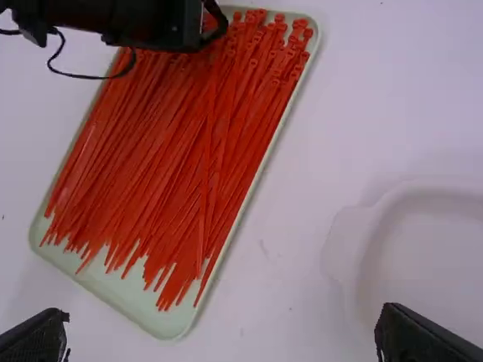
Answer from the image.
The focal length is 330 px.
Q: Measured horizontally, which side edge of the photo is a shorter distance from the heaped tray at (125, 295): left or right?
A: Left.
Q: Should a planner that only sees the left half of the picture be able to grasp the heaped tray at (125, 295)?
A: Yes.
